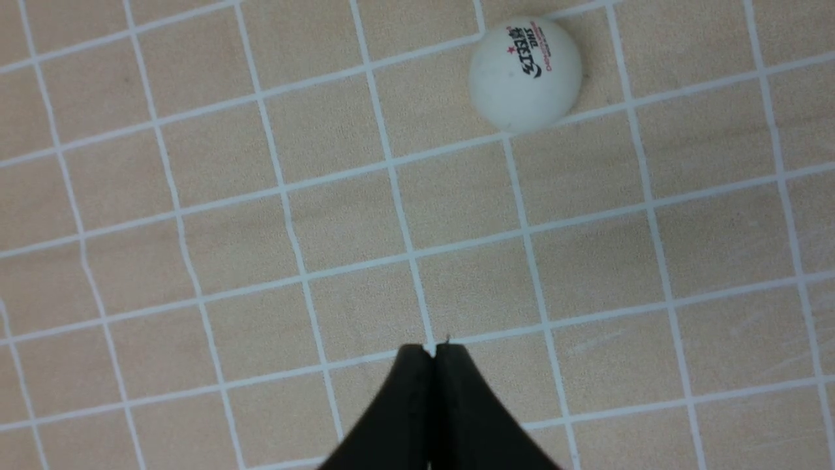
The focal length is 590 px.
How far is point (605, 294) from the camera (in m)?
0.233
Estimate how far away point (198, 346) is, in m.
0.259
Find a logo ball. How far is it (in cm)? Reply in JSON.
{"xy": [524, 73], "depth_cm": 19.3}
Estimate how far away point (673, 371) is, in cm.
23.2
